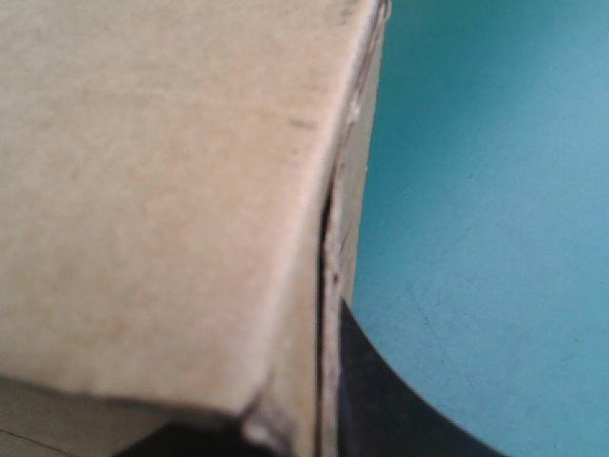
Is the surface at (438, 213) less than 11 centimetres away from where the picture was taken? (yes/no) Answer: No
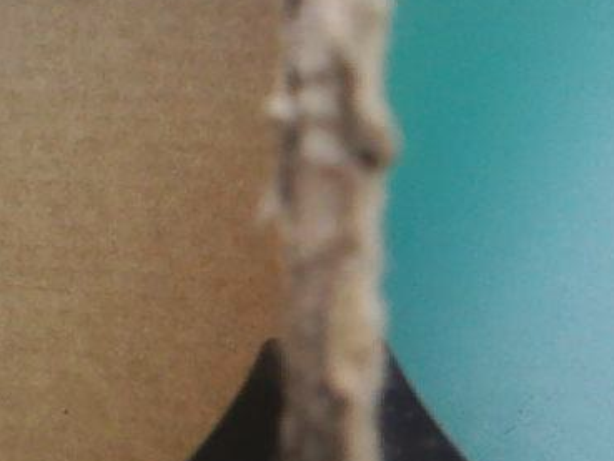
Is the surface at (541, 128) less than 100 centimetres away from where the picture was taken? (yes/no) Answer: Yes
